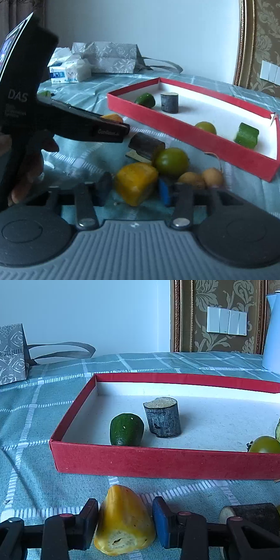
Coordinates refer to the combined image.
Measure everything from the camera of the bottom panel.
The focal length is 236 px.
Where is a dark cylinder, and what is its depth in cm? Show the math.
Pixel: (162, 421)
Edge pixels: (147, 419), (179, 415)
Size in the image = sqrt((179 - 147)^2 + (419 - 415)^2) = 32 px
Actual size: about 3.3 cm
Depth = focal length * actual size / size in the image = 236 * 3.3 / 32 = 24.3 cm
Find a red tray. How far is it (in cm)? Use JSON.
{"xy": [191, 463], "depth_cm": 18.3}
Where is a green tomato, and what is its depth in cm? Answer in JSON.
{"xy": [266, 444], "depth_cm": 18.5}
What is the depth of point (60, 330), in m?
0.631
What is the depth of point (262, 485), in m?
0.186
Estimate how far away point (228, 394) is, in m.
0.329
